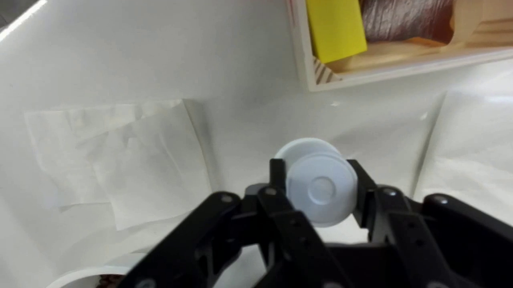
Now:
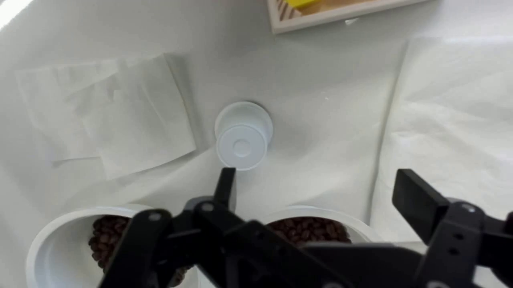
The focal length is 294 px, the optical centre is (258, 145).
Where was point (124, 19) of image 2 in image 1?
[142, 63]
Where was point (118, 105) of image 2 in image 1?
[132, 153]
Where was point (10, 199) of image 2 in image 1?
[12, 243]
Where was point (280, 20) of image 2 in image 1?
[317, 83]
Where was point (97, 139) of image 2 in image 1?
[108, 185]
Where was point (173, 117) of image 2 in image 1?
[190, 166]
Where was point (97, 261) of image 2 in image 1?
out of view
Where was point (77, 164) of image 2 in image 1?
[85, 209]
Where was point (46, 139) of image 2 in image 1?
[53, 183]
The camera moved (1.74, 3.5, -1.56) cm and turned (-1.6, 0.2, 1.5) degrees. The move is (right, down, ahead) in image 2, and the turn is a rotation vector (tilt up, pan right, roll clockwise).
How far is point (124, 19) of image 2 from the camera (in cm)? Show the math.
Same point in image 1: (142, 63)
Lens distortion: small
With the camera's turn undone = (142, 63) rotated by (1.6, -0.2, -1.5) degrees = (138, 57)
Shift in y = 57 − 19 = 38 px
Pixels from centre = 57 − 145 = -88 px
Depth = (focal length × move down − pixels from centre × move ahead) ÷ shift = (294 × 3.5 − (-88) × (-1.56)) ÷ 38 = (1029 − 137.28) ÷ 38 = 891.72 ÷ 38 = 23.5 cm
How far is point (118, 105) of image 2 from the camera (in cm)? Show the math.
Same point in image 1: (132, 153)
Lens distortion: small
With the camera's turn undone = (132, 153) rotated by (1.6, -0.2, -1.5) degrees = (131, 148)
Shift in y = 148 − 105 = 43 px
Pixels from centre = 148 − 145 = 3 px
Depth = (focal length × move down − pixels from centre × move ahead) ÷ shift = (294 × 3.5 − 3 × (-1.56)) ÷ 43 = (1029 − (-4.68)) ÷ 43 = 1033.68 ÷ 43 = 24.0 cm
